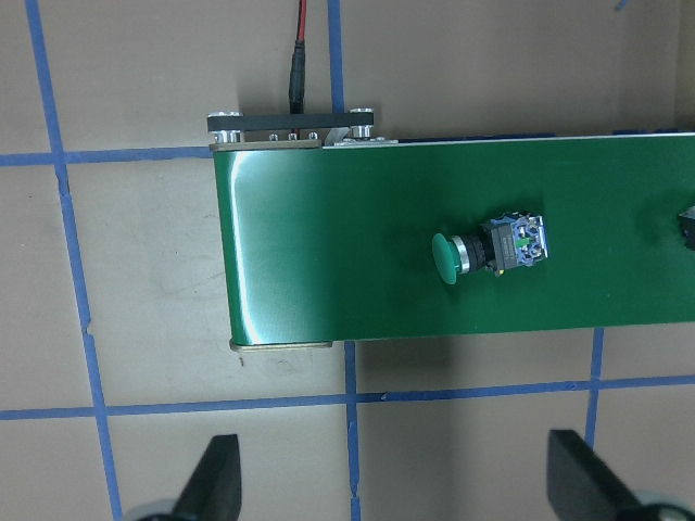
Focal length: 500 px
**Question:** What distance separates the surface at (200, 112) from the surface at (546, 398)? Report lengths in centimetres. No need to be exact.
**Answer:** Straight line: 42 centimetres.

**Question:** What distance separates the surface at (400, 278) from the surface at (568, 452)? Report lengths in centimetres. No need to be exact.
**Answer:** Straight line: 26 centimetres.

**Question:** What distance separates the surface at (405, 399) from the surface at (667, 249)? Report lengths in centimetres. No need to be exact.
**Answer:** Straight line: 26 centimetres.

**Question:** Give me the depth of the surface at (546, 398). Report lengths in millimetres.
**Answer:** 498 millimetres from the camera.

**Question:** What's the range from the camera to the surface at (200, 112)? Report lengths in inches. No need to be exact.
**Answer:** About 17 inches from the camera.

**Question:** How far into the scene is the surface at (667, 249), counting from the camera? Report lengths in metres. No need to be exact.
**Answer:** Depth: 0.39 metres.

